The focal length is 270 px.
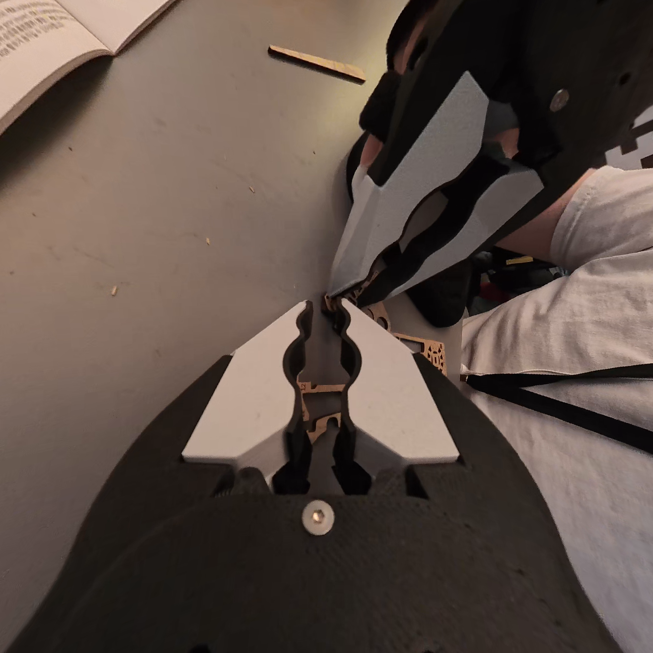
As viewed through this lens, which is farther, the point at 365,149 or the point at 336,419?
the point at 336,419

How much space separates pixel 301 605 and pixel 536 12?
0.482ft

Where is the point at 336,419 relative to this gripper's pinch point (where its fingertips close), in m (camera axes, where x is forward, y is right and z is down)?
(0.009, 0.006, 0.069)

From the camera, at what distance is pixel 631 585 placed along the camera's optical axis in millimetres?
175

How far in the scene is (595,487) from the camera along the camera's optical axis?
201 mm

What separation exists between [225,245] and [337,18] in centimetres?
22.3

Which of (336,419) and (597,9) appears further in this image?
(336,419)

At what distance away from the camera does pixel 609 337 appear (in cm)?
22.7

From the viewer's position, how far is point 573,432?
8.74 inches

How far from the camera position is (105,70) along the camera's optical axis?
0.339 feet

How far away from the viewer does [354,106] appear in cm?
21.3

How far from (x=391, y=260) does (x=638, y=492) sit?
23.1 cm

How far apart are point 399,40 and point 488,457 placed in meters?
0.16

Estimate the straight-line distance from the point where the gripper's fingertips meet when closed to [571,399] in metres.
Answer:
0.23

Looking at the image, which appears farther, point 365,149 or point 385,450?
point 365,149

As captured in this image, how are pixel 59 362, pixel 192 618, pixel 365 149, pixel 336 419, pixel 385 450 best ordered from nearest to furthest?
pixel 192 618
pixel 385 450
pixel 59 362
pixel 365 149
pixel 336 419

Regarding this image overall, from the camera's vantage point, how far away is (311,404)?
15.1 cm

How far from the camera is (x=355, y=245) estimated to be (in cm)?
12.5

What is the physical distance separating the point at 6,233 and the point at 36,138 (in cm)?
3.4

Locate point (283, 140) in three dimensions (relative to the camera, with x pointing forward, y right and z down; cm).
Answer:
(16.0, -2.5, -10.8)

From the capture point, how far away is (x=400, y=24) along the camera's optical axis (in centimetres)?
11.9

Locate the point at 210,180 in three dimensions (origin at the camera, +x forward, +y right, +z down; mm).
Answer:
(127, -54, -67)

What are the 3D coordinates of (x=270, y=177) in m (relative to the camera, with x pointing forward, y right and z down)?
(0.151, -0.031, -0.082)

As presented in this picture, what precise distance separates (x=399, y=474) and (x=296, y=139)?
185 millimetres

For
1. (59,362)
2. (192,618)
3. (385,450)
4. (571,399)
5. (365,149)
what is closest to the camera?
(192,618)

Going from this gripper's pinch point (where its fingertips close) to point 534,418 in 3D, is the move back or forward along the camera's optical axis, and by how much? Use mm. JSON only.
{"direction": "forward", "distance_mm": 92}

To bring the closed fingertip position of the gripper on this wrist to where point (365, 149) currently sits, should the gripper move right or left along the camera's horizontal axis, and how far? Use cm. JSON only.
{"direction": "right", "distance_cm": 1.9}
